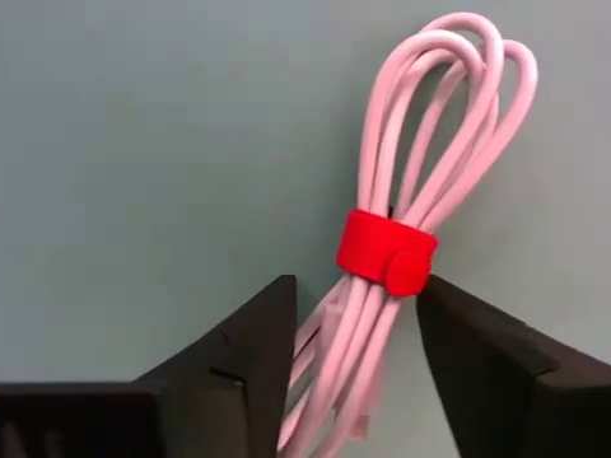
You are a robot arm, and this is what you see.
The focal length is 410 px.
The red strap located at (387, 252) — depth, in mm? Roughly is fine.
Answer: Looks like 82mm.
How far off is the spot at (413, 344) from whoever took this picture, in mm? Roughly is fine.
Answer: The spot at (413, 344) sits about 123mm away.
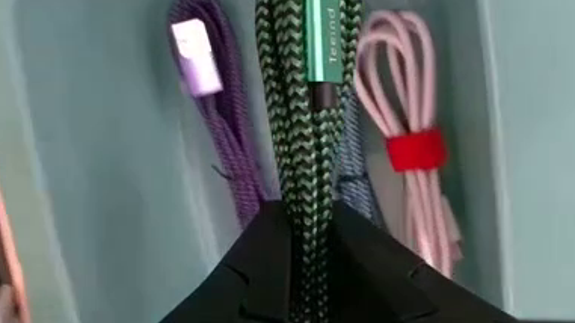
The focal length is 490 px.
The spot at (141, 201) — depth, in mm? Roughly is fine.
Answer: Looks like 224mm.
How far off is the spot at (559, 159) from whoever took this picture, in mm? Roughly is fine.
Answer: The spot at (559, 159) sits about 198mm away.
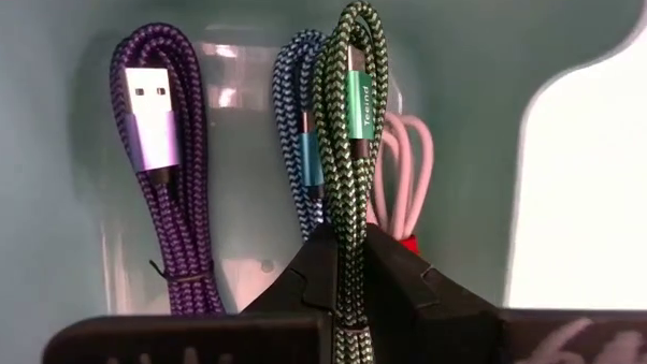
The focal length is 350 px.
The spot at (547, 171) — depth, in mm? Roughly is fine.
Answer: Looks like 170mm.
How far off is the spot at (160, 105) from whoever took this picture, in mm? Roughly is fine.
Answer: The spot at (160, 105) sits about 100mm away.
